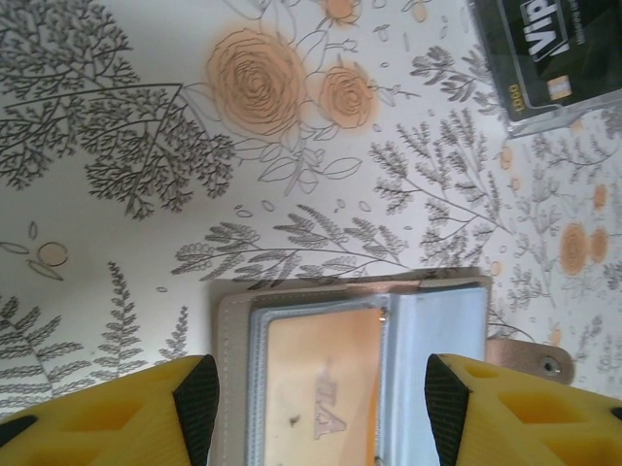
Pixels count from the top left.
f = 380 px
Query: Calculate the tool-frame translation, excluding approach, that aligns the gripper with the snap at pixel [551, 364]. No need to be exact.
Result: 13 centimeters right, then 8 centimeters down
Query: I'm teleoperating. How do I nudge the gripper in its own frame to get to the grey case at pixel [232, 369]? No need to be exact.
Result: 3 centimeters left, then 3 centimeters down, then 3 centimeters forward
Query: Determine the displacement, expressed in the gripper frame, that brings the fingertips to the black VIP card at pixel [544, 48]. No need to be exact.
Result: 12 centimeters right, then 7 centimeters up, then 15 centimeters forward
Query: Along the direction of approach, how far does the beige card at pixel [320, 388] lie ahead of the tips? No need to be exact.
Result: 4 centimeters
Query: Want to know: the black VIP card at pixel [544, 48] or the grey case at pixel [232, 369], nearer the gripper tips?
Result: the grey case
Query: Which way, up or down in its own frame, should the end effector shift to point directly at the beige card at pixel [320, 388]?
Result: down
